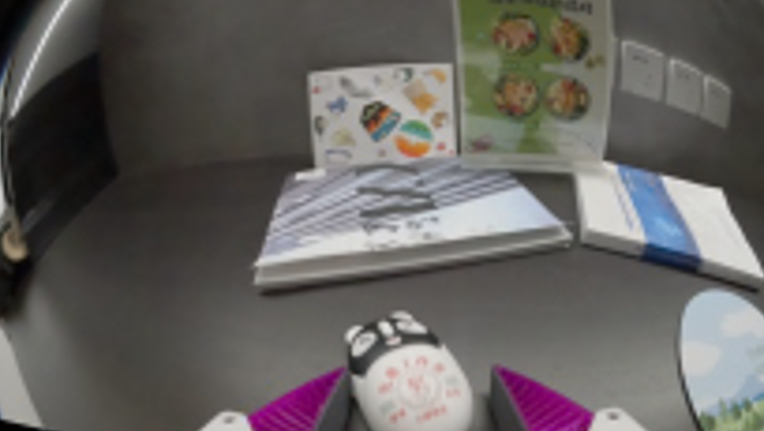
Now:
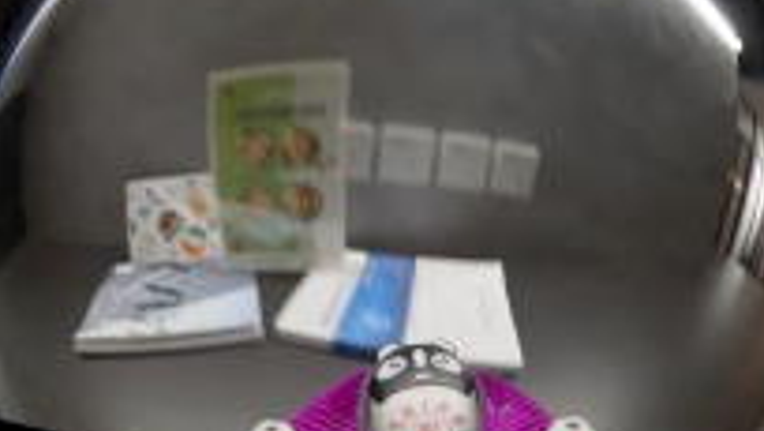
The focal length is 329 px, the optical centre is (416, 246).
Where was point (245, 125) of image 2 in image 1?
[502, 7]
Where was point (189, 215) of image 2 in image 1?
[406, 109]
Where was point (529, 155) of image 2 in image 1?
[725, 90]
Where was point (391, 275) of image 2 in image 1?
[648, 187]
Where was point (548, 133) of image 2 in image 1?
[735, 74]
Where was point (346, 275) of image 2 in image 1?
[613, 182]
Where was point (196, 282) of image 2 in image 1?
[438, 183]
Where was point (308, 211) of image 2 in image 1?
[574, 109]
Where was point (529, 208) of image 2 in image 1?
[726, 140]
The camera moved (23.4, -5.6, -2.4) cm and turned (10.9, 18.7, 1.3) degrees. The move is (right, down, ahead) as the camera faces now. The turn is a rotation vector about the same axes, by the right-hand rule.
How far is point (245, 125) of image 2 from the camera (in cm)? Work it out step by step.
In image 1: (502, 7)
Lens distortion: too large to triangulate
Depth ≈ 40.5 cm
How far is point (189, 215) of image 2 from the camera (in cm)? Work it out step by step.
In image 1: (406, 109)
Lens distortion: too large to triangulate
Depth ≈ 47.5 cm
